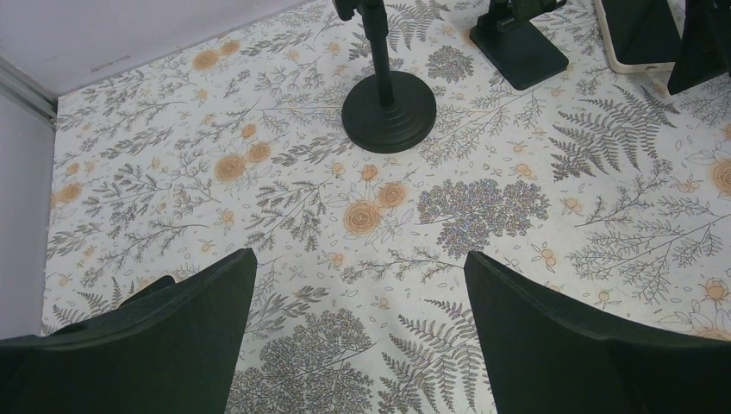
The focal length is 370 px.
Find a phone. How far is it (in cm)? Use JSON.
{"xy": [640, 34], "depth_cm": 42.8}
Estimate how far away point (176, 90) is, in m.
0.53
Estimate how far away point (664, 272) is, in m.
0.33
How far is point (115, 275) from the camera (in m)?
0.42
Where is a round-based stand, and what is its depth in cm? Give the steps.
Position in the image: (384, 128)
Edges: (343, 122), (435, 102)
Size in pixels = √((435 - 343)² + (122 - 102)²) = 94 px
True size ≈ 11.1 cm
Distance from the camera = focal length · true size / size in pixels = 370 · 11.1 / 94 = 43.7 cm
